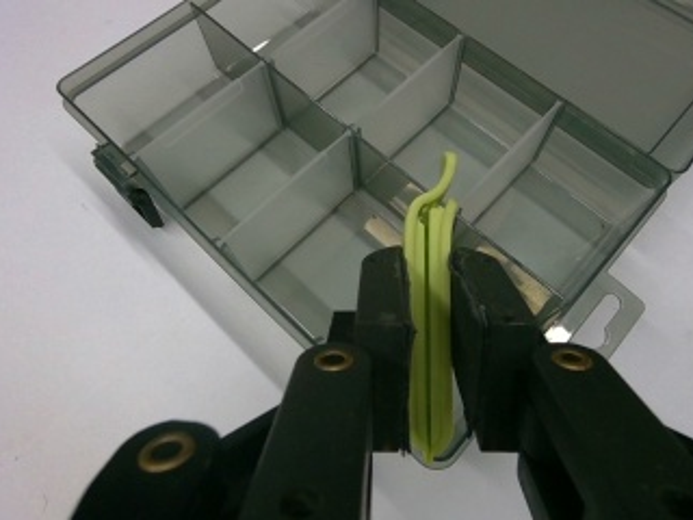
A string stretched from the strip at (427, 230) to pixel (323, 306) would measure 108 millimetres.
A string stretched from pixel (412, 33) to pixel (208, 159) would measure 109 millimetres.
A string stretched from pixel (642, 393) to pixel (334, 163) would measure 145 millimetres.
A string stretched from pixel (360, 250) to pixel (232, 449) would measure 139 millimetres.
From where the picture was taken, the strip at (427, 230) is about 86 millimetres away.
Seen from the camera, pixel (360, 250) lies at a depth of 197 millimetres.
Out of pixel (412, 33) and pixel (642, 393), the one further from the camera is pixel (412, 33).
